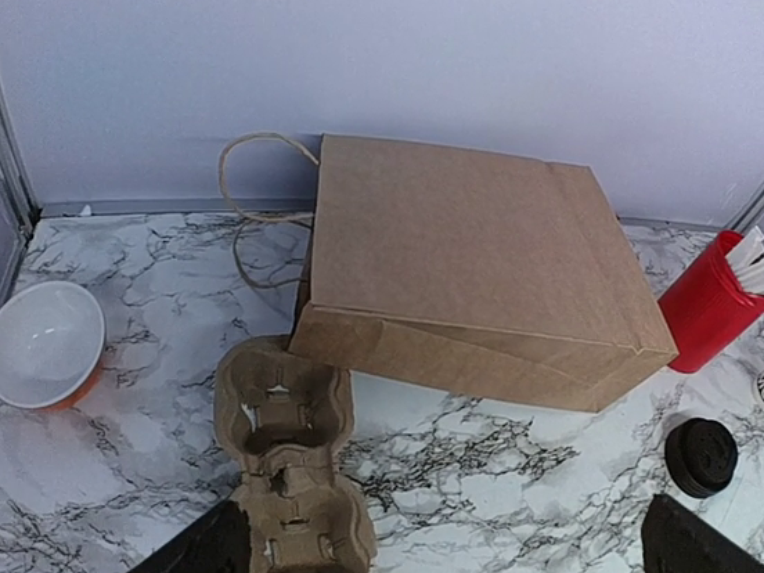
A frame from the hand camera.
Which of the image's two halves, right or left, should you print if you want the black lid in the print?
Right
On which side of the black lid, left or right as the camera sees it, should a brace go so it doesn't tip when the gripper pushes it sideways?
Right
